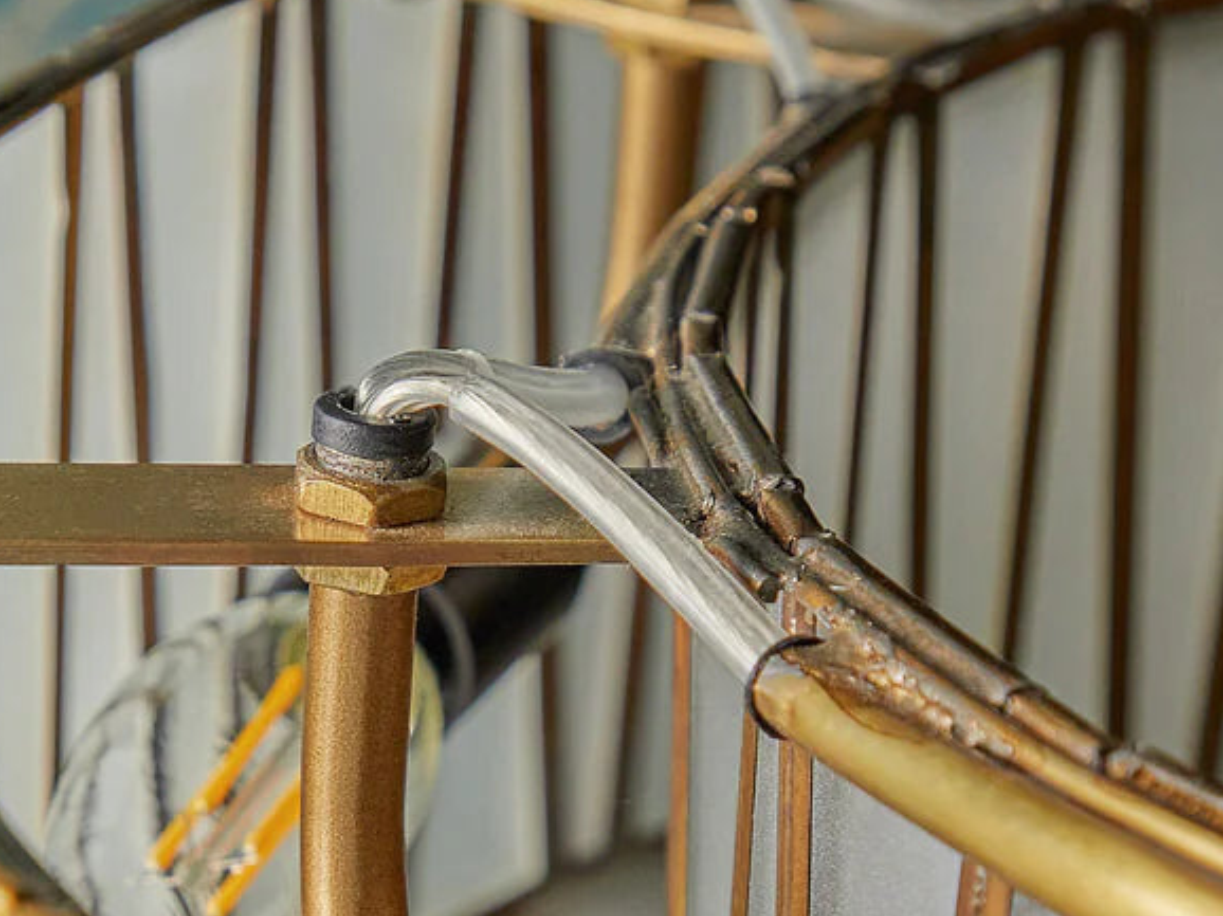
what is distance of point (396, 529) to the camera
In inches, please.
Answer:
roughly 13.0 inches
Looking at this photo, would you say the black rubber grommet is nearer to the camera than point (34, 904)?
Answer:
no
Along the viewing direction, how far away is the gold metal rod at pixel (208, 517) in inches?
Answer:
roughly 13.1 inches
